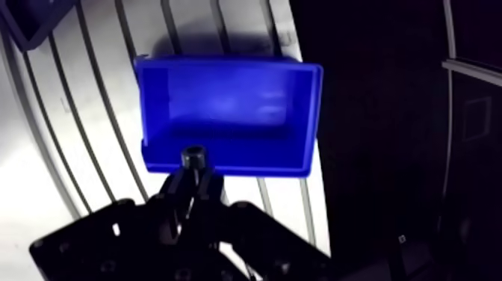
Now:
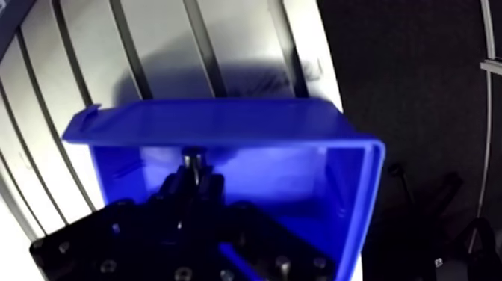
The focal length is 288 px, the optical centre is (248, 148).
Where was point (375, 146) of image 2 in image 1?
[318, 68]
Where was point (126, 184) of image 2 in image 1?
[157, 110]
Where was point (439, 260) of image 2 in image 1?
[403, 237]
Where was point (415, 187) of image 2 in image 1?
[380, 175]
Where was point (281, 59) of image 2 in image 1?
[265, 32]
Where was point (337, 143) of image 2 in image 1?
[297, 64]
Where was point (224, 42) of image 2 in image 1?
[231, 19]
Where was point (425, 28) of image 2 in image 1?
[390, 30]
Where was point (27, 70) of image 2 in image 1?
[81, 31]
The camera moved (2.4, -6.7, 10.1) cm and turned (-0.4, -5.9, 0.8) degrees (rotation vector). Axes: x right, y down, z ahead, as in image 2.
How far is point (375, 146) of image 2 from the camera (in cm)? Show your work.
In image 1: (318, 68)
Lens distortion: too large to triangulate
Estimated depth ≈ 11.3 cm
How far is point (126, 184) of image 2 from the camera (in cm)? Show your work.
In image 1: (157, 110)
Lens distortion: too large to triangulate
Estimated depth ≈ 19.6 cm
